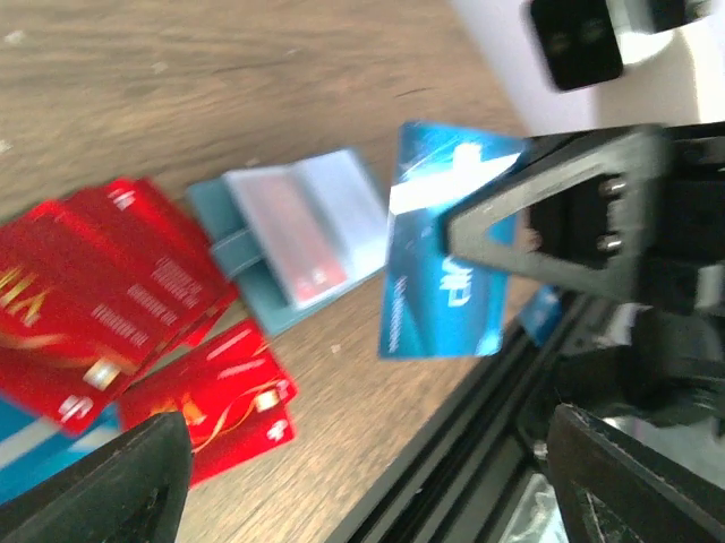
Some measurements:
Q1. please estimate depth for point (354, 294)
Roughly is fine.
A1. ~326 mm

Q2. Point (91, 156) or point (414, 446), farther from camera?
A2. point (414, 446)

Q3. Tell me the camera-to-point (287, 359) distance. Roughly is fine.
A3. ~276 mm

